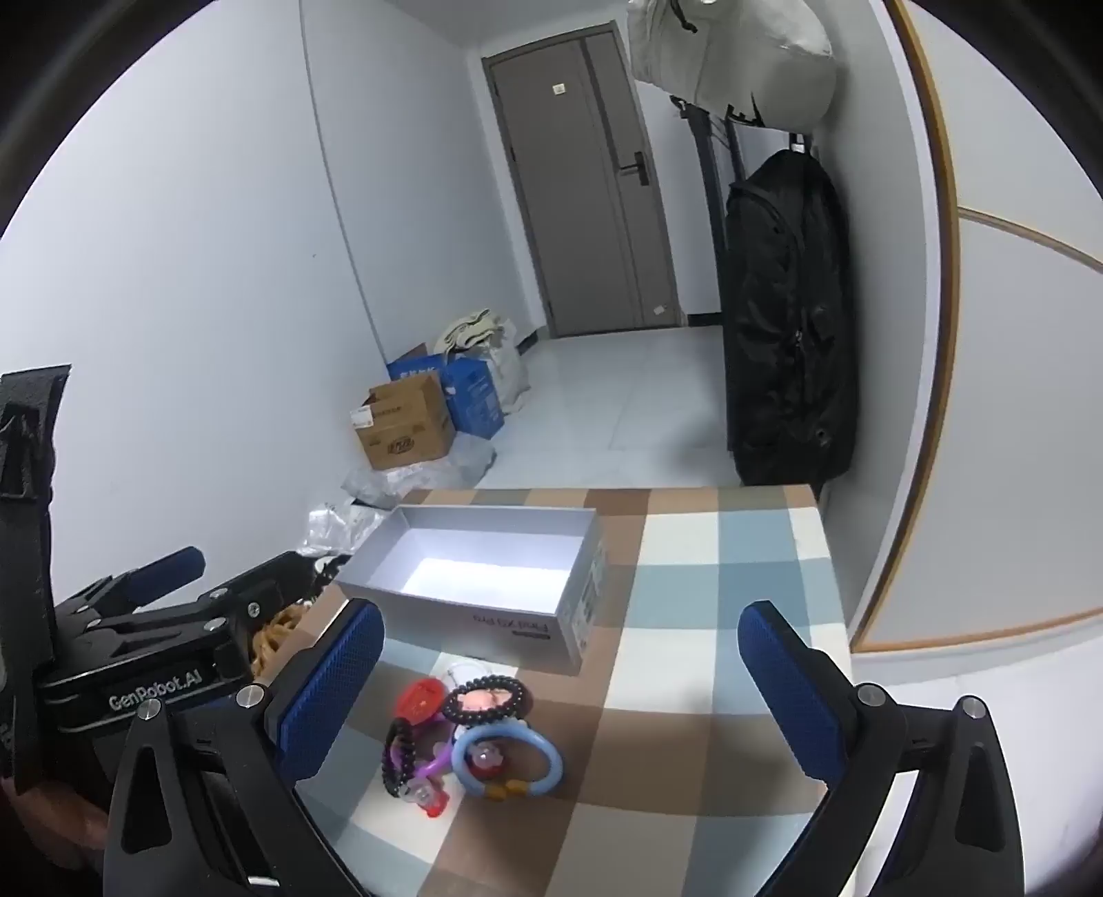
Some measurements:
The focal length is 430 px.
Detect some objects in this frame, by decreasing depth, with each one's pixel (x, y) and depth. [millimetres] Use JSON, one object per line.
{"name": "gray door", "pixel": [573, 134], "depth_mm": 1838}
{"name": "blue box", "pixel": [471, 397], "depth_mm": 1429}
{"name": "clear plastic bag", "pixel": [469, 457], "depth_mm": 1292}
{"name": "brown cardboard box", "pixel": [405, 421], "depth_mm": 1175}
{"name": "clear plastic bag", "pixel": [331, 530], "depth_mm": 1063}
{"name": "black bag", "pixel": [788, 311], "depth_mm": 381}
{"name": "white open box", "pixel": [520, 586], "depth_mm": 329}
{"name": "black bead bracelet", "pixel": [518, 704], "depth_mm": 220}
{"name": "blue ring toy", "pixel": [511, 728], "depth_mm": 210}
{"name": "purple ring", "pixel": [440, 765], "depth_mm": 188}
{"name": "black bead bracelet", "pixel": [394, 780], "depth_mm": 176}

